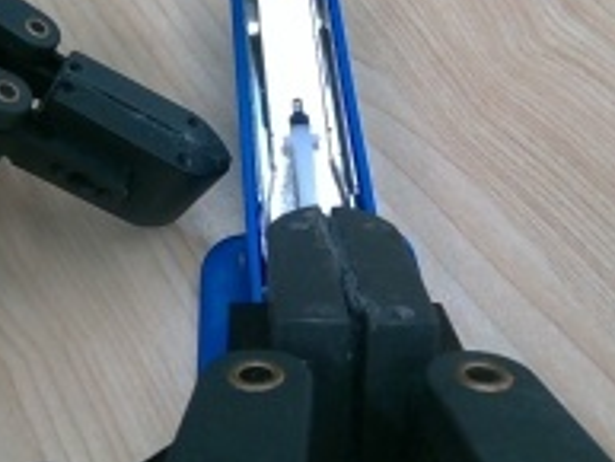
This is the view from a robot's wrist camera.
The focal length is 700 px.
Operator: Measure the straight-line distance from the point at column 339, row 39 to the stapler located at column 301, row 43. Roughly is fine. Tell me briefly.
Robot: My estimate is 1 centimetre.
Operator: Measure the straight-line distance from the point at column 607, row 132 to the point at column 272, row 377. Roughly is fine. Tell me briefly.
Robot: My estimate is 15 centimetres.
Operator: Measure the straight-line distance from the point at column 113, row 189 to the point at column 476, row 208. Roughly is fine. Tell me briefly.
Robot: My estimate is 9 centimetres.
Operator: Measure the straight-line distance from the point at column 180, row 326 to the point at column 278, row 14. Roughly is fine. Tell me briefly.
Robot: My estimate is 7 centimetres.
